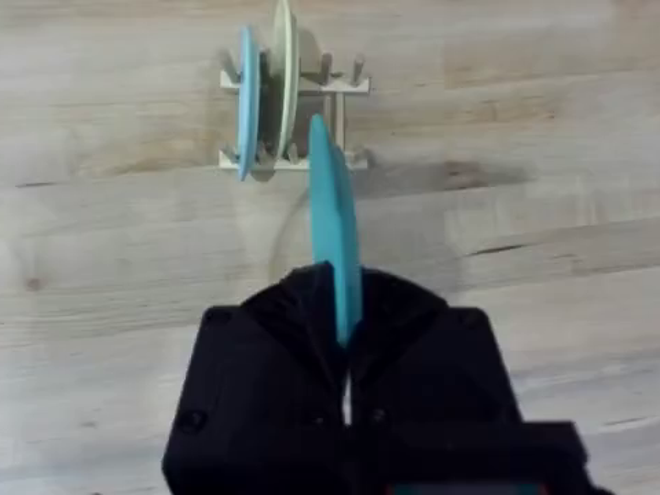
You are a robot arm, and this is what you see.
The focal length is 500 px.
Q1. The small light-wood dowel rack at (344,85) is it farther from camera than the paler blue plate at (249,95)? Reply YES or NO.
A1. YES.

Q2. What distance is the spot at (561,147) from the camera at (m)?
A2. 0.451 m.

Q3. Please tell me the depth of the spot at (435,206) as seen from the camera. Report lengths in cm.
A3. 44.8 cm.

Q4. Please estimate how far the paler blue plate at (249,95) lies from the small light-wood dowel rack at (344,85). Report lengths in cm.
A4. 12.6 cm.

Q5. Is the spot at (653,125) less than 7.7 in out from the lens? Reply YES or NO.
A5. NO.

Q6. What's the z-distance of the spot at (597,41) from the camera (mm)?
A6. 450 mm.

